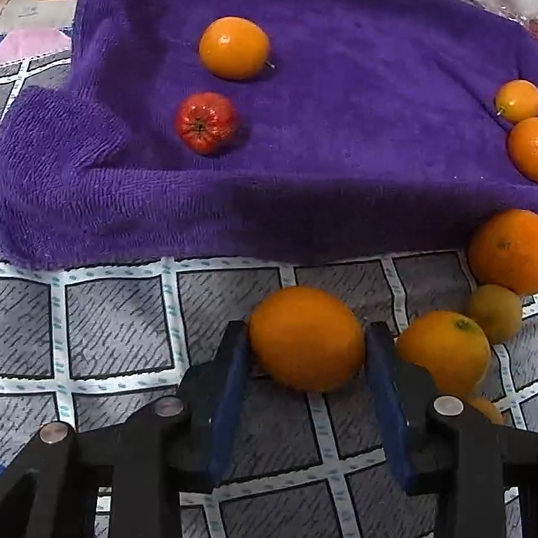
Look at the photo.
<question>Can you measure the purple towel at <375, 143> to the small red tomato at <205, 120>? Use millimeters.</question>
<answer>85</answer>
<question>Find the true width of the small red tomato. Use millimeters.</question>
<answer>23</answer>
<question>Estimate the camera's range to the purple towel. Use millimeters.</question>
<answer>187</answer>
